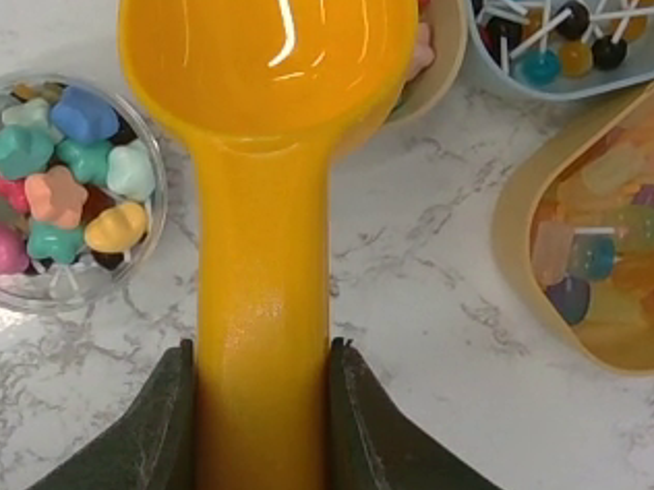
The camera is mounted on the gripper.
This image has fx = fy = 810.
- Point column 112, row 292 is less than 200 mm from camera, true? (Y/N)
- N.
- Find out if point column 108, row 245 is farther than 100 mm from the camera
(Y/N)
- Y.
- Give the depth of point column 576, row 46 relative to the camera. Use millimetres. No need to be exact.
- 342 mm.
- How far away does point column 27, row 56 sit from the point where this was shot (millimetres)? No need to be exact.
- 316 mm.
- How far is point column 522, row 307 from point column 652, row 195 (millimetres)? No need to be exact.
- 74 mm.
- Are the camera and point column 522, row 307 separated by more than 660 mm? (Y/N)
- N.
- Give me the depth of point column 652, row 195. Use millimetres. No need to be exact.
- 360 mm.
